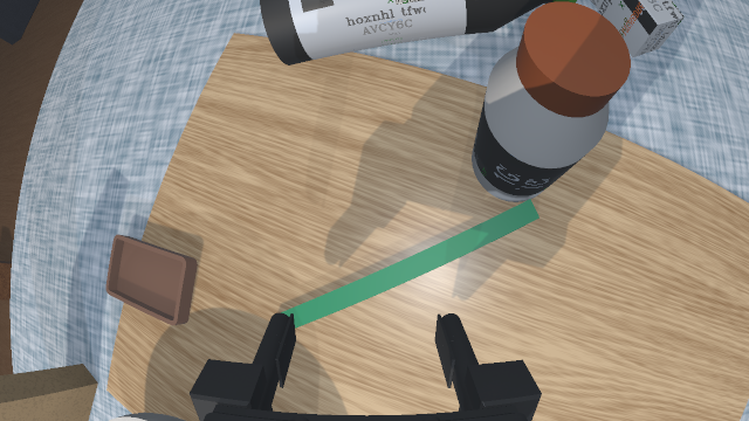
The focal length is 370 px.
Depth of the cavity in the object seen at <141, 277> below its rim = 8 millimetres
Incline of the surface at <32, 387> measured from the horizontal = 90°
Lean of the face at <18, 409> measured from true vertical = 0°
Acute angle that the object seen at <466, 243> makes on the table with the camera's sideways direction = 24°
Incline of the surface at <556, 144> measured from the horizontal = 67°
